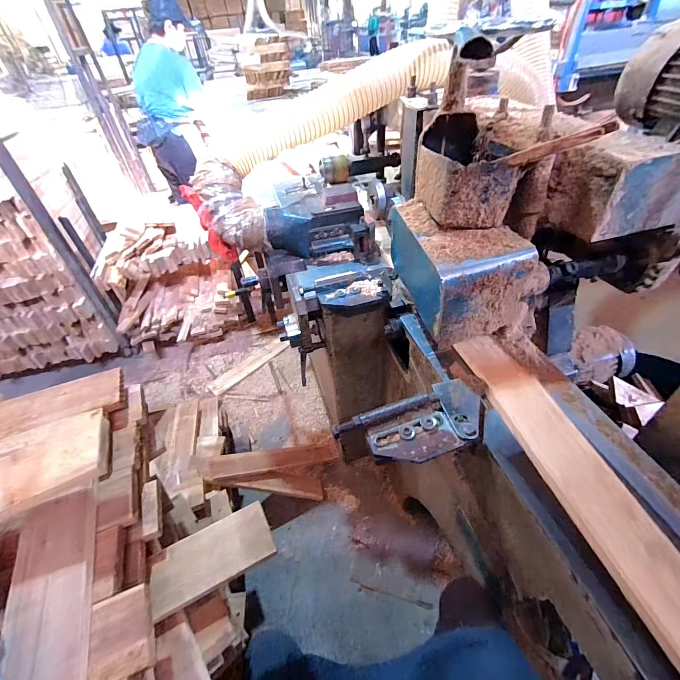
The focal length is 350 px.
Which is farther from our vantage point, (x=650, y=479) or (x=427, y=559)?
(x=427, y=559)

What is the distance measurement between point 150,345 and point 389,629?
1.693 meters

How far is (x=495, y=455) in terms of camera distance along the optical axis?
0.570 meters

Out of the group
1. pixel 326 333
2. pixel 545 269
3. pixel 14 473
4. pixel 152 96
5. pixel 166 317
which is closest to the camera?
pixel 14 473

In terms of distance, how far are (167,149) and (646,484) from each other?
273.4 cm

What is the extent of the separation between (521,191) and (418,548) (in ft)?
3.810

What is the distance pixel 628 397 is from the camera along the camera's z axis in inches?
39.53

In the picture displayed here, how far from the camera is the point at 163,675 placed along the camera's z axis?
17.11 inches

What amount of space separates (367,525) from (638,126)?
136.5cm

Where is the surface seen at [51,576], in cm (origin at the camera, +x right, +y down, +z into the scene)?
(-33.7, 27.7, 41.1)

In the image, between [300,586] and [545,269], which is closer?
[545,269]

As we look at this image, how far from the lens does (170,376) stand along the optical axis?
1998mm

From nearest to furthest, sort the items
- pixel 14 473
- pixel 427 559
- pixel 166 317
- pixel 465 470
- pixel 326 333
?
pixel 14 473 → pixel 465 470 → pixel 326 333 → pixel 427 559 → pixel 166 317

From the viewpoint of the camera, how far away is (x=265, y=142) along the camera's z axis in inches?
100.54

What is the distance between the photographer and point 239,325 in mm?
2225

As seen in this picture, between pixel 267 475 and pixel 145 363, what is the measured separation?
130.8 cm

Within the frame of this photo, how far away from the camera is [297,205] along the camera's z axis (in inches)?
42.05

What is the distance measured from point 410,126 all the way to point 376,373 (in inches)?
28.85

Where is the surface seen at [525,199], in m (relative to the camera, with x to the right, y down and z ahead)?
(0.341, -0.259, 0.647)

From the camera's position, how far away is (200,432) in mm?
1353

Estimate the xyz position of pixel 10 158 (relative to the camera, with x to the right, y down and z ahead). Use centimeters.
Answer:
(-129.0, -71.1, 137.9)

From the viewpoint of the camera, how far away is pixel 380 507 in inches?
56.89

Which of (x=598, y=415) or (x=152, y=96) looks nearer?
(x=598, y=415)
